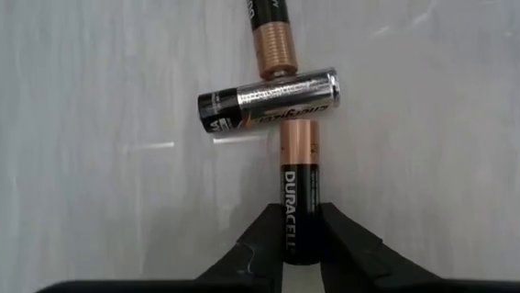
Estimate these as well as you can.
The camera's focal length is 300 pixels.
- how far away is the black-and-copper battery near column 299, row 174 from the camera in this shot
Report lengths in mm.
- 97 millimetres
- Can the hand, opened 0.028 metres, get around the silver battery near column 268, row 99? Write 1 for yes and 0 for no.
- 1
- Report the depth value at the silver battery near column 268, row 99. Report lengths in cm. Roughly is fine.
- 10 centimetres
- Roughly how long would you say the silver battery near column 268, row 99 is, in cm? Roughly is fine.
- 5 centimetres
